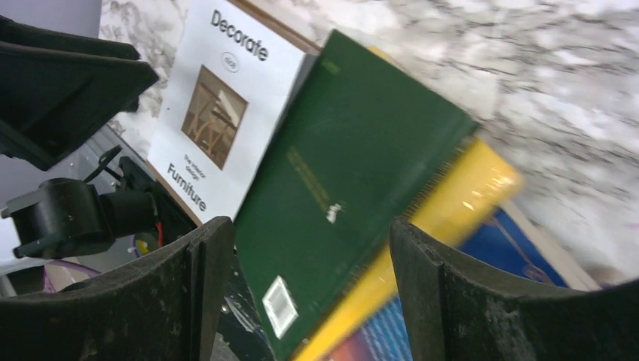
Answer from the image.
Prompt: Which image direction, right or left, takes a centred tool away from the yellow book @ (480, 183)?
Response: left

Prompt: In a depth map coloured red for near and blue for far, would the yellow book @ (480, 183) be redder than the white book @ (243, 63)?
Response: yes

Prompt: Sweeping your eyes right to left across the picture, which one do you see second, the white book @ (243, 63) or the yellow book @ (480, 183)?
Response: the white book

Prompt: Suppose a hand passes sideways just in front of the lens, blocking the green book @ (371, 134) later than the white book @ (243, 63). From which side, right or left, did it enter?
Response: left

